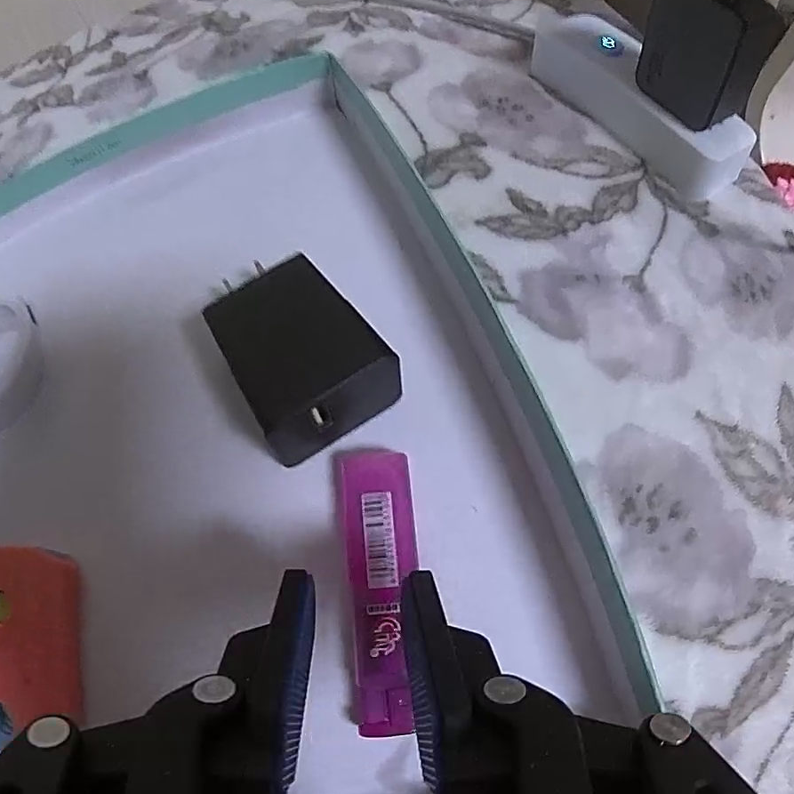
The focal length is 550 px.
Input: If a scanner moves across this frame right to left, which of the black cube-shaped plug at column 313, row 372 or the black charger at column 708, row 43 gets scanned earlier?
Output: The black charger
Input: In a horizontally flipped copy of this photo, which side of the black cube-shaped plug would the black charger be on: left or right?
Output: Left
